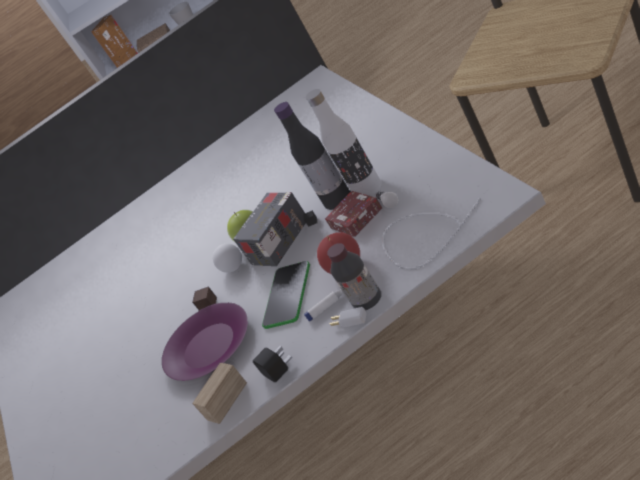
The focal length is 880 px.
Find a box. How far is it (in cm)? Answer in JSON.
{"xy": [353, 213], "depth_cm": 161.1}
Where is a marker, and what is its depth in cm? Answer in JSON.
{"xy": [323, 305], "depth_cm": 148.4}
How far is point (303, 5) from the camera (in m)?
4.612
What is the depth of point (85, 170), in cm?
205.2
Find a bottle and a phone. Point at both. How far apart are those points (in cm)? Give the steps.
Bottle: pixel (313, 159), depth: about 163.0 cm
Phone: pixel (286, 295), depth: about 156.1 cm
Gap in the image plane: about 25.2 cm
Depth gap = 163.0 - 156.1 = 6.9 cm
Total distance = sqrt(gap in the image plane^2 + depth gap^2) = sqrt(25.2^2 + 6.9^2) = 26.1 cm
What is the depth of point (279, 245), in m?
1.656
